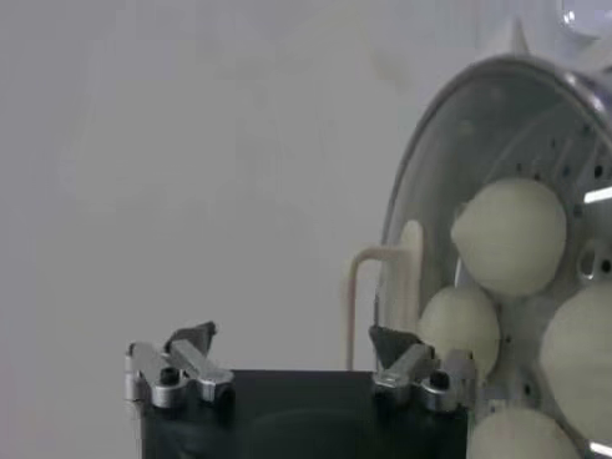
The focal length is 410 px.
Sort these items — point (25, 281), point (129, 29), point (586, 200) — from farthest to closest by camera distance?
point (129, 29) > point (25, 281) > point (586, 200)

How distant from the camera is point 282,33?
625 millimetres

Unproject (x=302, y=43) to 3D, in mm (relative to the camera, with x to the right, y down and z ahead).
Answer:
(-7, -283, 625)

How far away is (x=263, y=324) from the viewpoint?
1.899 feet

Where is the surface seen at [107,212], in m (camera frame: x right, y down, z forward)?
(-0.284, -0.024, 0.566)

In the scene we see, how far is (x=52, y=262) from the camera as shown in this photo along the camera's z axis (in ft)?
1.821

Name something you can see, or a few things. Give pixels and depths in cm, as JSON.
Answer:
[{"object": "steamer", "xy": [444, 162], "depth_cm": 32.7}]

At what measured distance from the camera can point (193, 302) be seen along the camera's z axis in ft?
1.888

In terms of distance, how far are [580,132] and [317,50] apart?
45.0 cm

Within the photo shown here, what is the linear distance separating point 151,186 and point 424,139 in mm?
404

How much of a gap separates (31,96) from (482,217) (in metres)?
0.626

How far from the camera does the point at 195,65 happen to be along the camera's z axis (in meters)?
0.600

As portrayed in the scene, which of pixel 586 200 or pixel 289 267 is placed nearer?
pixel 586 200

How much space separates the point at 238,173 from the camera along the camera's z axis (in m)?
0.587

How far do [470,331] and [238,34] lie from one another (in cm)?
53.4

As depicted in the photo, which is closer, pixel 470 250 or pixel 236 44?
pixel 470 250

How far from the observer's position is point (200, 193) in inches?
23.28

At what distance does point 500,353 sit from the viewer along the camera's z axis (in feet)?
0.972
